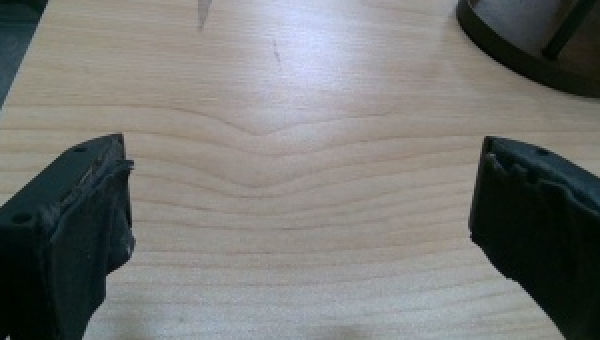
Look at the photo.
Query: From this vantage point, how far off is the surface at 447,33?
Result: 9.6 in
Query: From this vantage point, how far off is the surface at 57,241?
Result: 2.5 in
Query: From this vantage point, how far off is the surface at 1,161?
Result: 5.2 in
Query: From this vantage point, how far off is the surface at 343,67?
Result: 8.0 in
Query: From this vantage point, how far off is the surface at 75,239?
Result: 2.7 in
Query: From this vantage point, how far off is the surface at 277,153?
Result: 6.3 in
